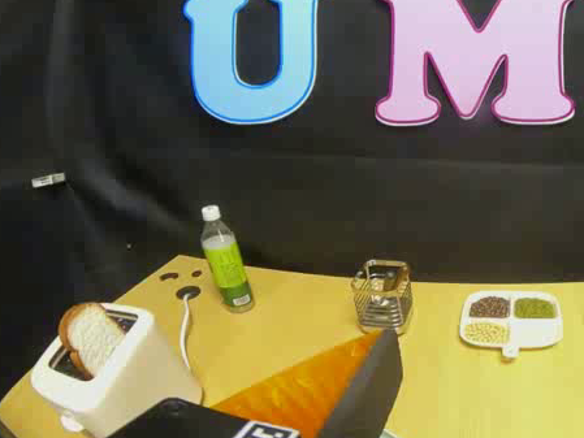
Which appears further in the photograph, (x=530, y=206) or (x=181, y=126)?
(x=181, y=126)

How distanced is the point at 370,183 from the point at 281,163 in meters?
0.194

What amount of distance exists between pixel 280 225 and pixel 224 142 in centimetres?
23.5

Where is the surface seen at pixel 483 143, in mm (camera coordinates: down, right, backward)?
(-159, 345, -708)

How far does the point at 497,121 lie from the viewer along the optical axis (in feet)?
2.235

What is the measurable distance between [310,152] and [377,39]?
11.11 inches

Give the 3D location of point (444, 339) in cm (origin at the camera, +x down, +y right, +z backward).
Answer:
(22.3, 22.1, -62.4)

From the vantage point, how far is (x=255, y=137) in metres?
0.889

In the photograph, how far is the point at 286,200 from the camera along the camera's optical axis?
91.6 centimetres

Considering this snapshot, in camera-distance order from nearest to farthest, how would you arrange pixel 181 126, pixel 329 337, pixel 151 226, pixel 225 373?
pixel 225 373
pixel 329 337
pixel 181 126
pixel 151 226

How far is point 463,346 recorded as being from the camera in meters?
0.598

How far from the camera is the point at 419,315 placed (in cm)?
70.6

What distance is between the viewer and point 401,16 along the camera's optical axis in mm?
676

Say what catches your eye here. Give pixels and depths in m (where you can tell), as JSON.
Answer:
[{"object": "white cord", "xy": [185, 330]}, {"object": "white divided dish", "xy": [511, 319], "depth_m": 0.600}, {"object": "wooden tabletop", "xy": [475, 408], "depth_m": 0.471}, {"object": "white toaster", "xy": [117, 382]}, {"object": "small wire basket", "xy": [383, 295]}, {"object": "green bottle", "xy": [225, 261], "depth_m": 0.764}]

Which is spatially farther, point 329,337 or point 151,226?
point 151,226

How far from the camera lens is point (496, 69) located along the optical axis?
64.6 centimetres

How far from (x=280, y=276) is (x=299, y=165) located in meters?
0.269

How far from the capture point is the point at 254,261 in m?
1.022
